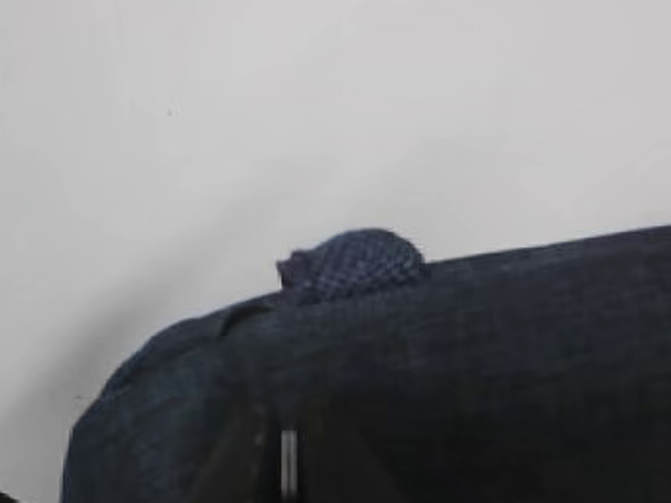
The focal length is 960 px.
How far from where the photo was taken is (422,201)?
392 millimetres

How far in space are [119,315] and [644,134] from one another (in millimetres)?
228

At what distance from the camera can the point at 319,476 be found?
0.319 ft

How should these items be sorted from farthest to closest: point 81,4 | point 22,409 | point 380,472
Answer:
point 81,4
point 22,409
point 380,472

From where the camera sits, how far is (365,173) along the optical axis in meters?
0.400

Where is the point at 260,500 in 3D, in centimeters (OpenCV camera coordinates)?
(-0.7, 2.4, 9.2)

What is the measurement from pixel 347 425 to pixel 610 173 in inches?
12.40

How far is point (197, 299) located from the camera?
1.205 feet

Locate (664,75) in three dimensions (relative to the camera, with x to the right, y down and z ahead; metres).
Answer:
(0.142, -0.076, 0.428)

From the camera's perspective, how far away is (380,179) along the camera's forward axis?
39.8 centimetres

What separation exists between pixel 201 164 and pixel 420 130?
9.3 centimetres

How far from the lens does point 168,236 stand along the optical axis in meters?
0.383

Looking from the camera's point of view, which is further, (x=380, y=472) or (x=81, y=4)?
(x=81, y=4)

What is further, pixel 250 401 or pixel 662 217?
pixel 662 217

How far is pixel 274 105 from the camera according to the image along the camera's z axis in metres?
0.420

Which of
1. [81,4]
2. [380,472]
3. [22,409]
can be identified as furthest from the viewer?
[81,4]

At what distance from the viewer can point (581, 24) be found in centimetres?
44.5

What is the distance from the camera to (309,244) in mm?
380

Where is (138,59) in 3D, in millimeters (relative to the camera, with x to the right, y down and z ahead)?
(-89, -87, 435)

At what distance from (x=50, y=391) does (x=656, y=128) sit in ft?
0.875

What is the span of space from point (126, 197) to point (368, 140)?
0.341 ft

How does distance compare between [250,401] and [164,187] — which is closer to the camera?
[250,401]

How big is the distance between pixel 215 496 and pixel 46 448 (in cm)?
26.3
